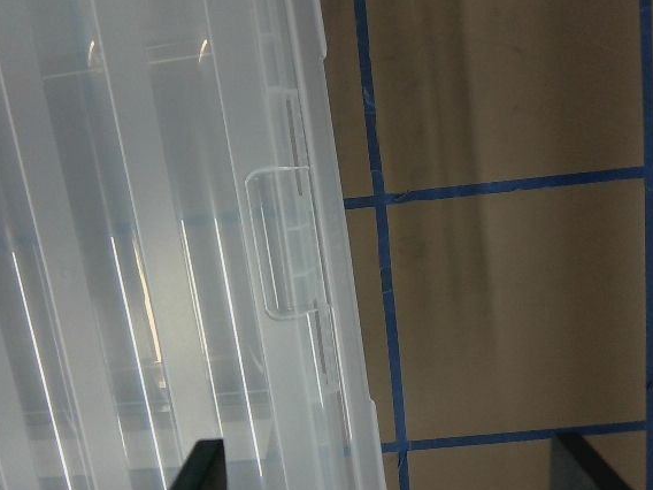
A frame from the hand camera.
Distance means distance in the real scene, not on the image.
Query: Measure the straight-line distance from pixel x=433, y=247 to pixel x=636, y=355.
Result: around 21.2 centimeters
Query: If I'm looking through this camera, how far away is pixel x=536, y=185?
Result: around 45.9 centimeters
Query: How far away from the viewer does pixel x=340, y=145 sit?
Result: around 46.4 centimeters
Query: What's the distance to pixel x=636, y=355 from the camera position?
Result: around 47.7 centimeters
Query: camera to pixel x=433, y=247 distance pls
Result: around 47.4 centimeters
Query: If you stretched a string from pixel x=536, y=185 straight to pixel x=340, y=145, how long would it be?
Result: around 17.3 centimeters
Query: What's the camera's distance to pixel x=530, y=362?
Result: around 48.5 centimeters
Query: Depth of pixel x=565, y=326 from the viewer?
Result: around 47.7 centimeters
